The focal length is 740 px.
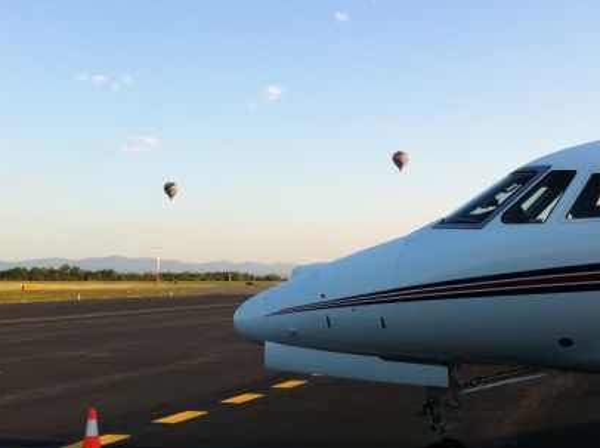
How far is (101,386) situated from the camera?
14578 mm

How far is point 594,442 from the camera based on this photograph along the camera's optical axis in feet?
31.2

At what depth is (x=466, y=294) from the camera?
258 inches

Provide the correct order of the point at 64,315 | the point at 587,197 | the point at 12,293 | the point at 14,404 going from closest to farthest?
the point at 587,197 < the point at 14,404 < the point at 64,315 < the point at 12,293

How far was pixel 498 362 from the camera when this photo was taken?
6865mm

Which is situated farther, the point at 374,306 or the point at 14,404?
the point at 14,404

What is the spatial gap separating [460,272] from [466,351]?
2.52 ft

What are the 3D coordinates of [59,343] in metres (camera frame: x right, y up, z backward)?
(-7.17, -3.58, -22.36)

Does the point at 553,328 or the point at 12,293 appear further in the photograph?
the point at 12,293

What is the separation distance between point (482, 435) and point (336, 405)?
3.07 m

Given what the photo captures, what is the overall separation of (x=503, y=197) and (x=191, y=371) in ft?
37.2

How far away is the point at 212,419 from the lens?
11.4 metres

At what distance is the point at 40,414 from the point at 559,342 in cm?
858

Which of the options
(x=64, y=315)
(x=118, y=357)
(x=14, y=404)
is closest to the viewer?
(x=14, y=404)

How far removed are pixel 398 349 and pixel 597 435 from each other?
463cm

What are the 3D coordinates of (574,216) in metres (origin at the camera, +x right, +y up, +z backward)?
(2.38, 0.06, -6.33)

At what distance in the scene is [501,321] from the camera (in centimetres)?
650

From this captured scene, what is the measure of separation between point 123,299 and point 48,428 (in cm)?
4506

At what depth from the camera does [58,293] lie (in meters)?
64.2

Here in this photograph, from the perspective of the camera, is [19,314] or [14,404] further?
[19,314]

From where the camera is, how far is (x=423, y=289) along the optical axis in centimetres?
672

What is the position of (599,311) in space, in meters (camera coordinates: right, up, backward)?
(2.54, -0.74, -6.18)

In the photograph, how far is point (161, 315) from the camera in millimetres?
35827
